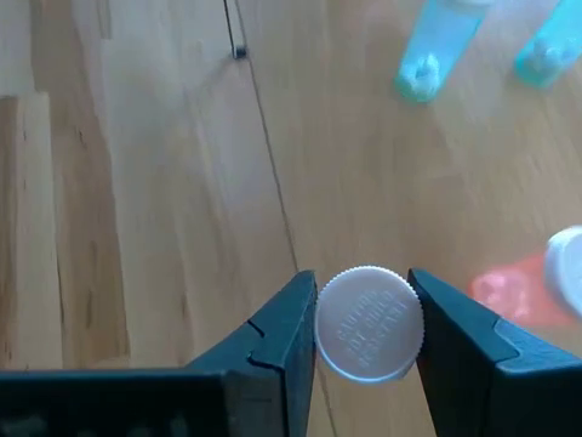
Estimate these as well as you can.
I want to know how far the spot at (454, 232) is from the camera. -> 16.6 cm
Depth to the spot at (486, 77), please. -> 19.1 cm
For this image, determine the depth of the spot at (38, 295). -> 29.7 cm
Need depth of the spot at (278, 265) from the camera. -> 30.9 cm
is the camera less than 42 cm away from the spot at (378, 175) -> Yep
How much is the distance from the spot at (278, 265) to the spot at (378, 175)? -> 15.6 cm
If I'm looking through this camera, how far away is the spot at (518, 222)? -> 16.9 cm
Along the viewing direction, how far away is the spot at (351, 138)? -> 17.7 cm
